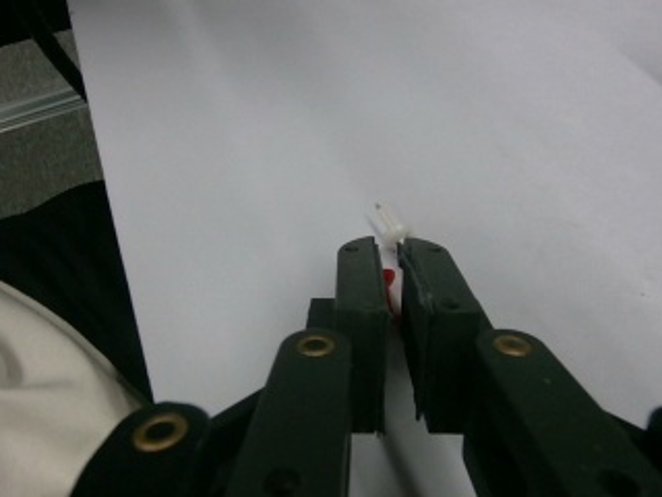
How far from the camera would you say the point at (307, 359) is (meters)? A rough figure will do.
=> About 0.06 m.
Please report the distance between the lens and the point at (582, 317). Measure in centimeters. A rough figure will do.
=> Close to 11 cm.
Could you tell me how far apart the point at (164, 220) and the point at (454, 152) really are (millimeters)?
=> 90 mm
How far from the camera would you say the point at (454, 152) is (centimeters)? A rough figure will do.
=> Depth: 14 cm.
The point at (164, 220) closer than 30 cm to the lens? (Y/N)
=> Y
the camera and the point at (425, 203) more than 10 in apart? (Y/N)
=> N
